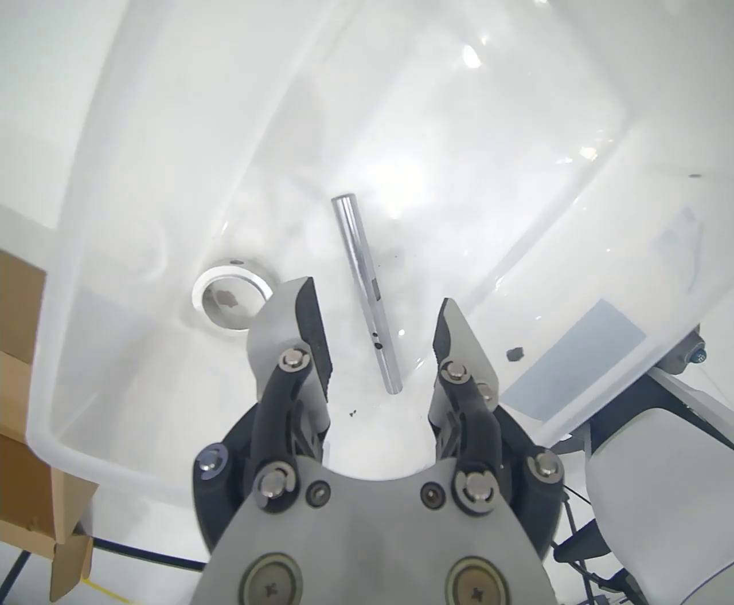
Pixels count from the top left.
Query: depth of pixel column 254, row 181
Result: 14.9 cm
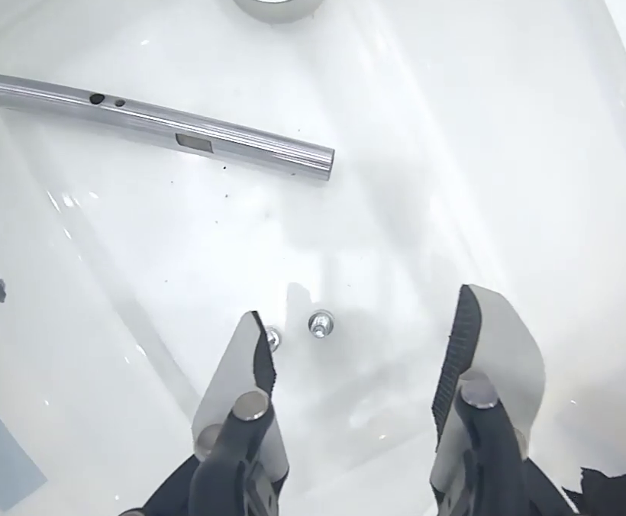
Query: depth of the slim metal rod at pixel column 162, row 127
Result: 18.0 cm
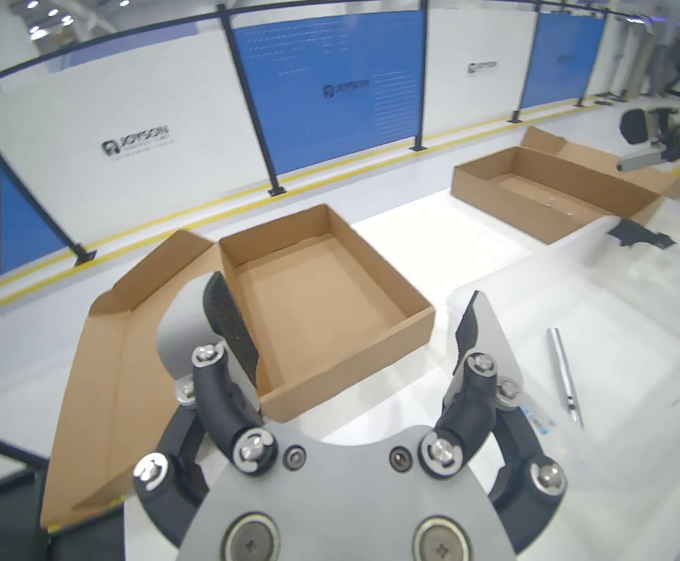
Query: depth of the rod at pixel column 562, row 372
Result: 27.9 cm
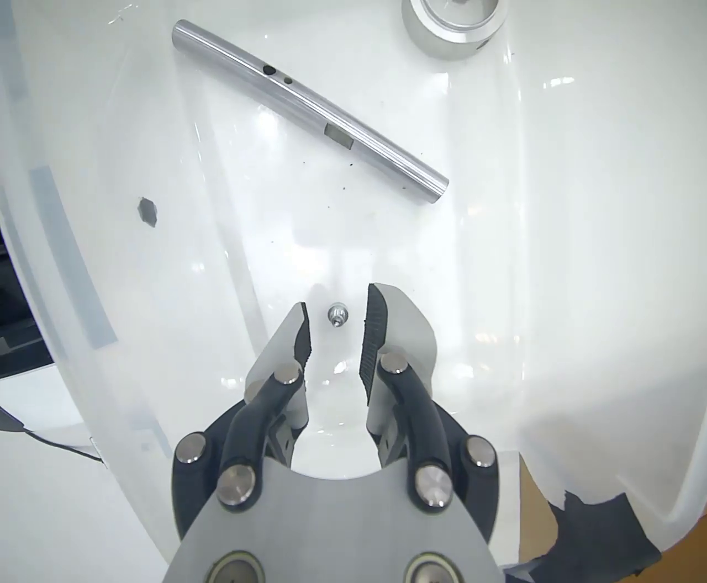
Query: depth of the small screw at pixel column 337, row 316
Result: 16.5 cm
